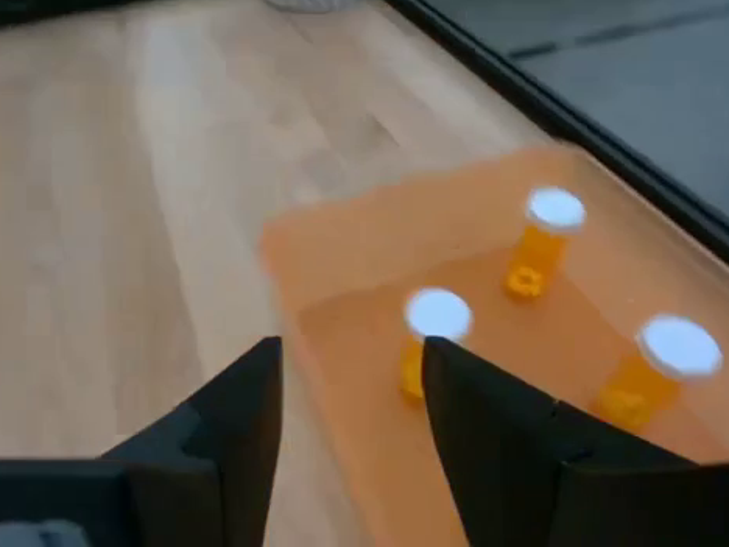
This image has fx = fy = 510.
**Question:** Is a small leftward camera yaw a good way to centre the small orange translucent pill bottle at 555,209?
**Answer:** no

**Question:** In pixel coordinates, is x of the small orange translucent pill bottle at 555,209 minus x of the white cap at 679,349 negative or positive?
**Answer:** negative

